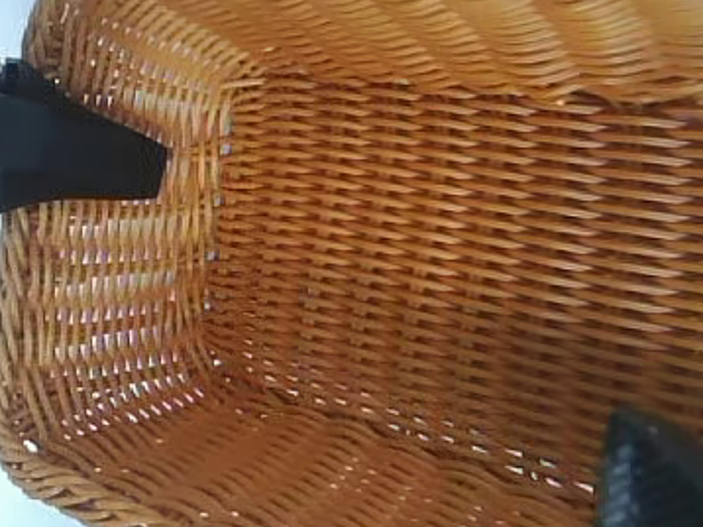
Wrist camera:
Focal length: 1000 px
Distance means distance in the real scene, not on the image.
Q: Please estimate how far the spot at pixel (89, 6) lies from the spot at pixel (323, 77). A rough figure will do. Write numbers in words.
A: nine centimetres
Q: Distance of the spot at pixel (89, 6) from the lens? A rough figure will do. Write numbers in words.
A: thirty-three centimetres
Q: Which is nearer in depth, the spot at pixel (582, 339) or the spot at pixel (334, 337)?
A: the spot at pixel (582, 339)
